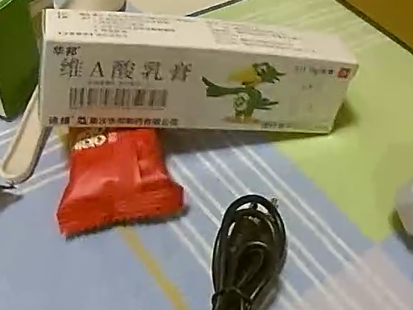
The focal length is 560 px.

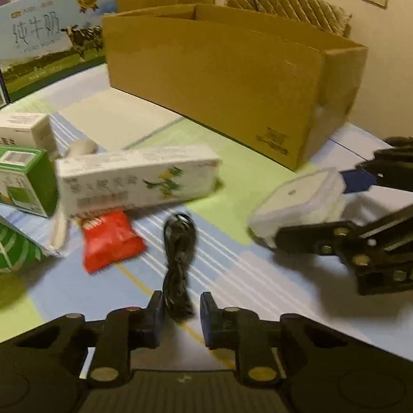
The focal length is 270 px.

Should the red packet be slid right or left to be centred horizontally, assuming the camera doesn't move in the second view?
Right
